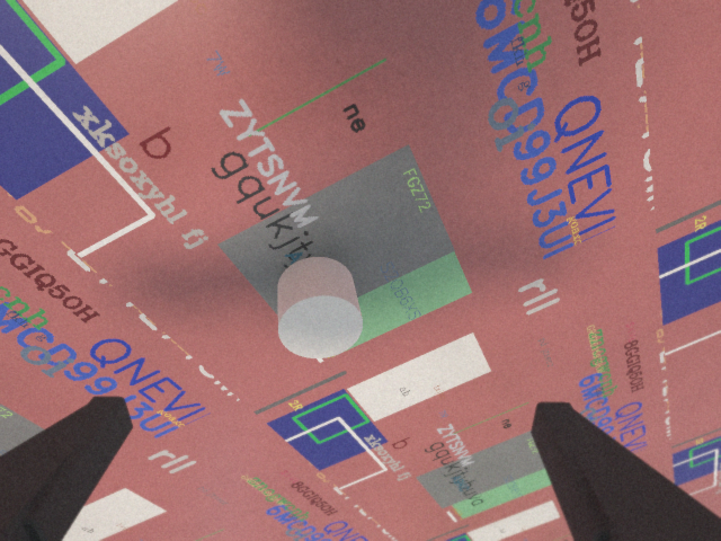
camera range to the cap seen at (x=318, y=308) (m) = 0.14
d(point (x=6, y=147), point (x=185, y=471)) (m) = 0.16
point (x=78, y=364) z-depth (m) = 0.17
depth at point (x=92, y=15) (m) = 0.11
